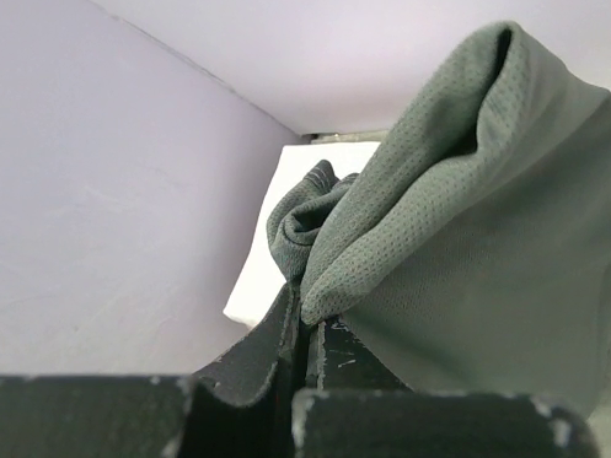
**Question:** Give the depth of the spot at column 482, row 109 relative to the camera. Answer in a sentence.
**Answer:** The camera sees the spot at column 482, row 109 at a depth of 0.10 m.

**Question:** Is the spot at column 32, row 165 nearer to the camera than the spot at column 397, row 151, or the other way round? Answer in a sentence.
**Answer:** Of the spot at column 397, row 151 and the spot at column 32, row 165, nearest the camera position is the spot at column 397, row 151.

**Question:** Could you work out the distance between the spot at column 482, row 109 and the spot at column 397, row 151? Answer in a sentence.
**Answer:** The spot at column 397, row 151 lies at a distance from the spot at column 482, row 109 of about 0.02 m.

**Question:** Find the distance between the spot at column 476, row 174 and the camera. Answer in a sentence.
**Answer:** The image puts the spot at column 476, row 174 at a depth of 0.10 m.

